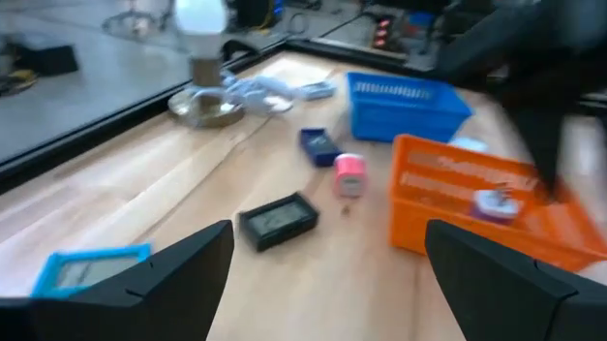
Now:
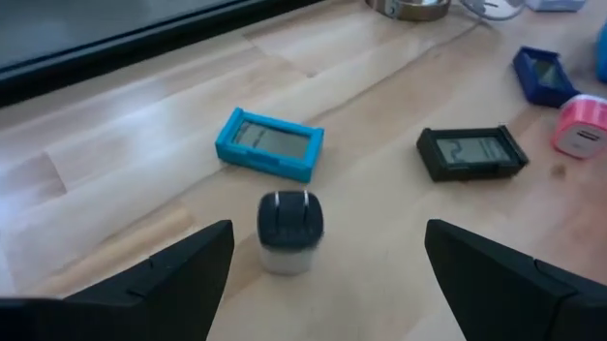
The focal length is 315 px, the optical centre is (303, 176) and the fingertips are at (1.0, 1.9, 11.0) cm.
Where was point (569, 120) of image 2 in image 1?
[338, 174]
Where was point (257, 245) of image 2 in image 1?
out of view
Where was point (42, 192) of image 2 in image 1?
out of view
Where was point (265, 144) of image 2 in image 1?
[91, 276]
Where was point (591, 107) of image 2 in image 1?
[345, 161]
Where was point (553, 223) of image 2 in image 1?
[350, 250]
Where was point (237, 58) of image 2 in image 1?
[48, 202]
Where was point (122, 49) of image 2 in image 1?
out of view
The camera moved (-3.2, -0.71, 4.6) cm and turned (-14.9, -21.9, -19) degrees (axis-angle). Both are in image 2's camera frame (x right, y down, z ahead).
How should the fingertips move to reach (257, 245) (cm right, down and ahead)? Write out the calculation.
In image 1: out of view, so can't triangulate
Estimated depth ≈ 17.0 cm
Right of the camera = (x - centre x) · depth / focal length = (257 - 303) · 17.0 / 315 = -2.5 cm
Down from the camera = (y - centre y) · depth / focal length = (245 - 176) · 17.0 / 315 = 3.7 cm
From the fingertips = (right, down, depth) - fingertips = (-2.5, 3.7, 17.0) - (1.0, 1.9, 11.0) = (-3.5, 1.8, 6.0) cm
Between the fingers? no
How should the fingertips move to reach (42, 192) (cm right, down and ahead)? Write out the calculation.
In image 1: out of view, so can't triangulate
Estimated depth ≈ 18.1 cm
Right of the camera ≈ -15.3 cm
Down from the camera ≈ 0.9 cm
From the fingertips = (right, down, depth) - fingertips = (-15.3, 0.9, 18.1) - (1.0, 1.9, 11.0) = (-16.3, -1.0, 7.1) cm
Between the fingers? no
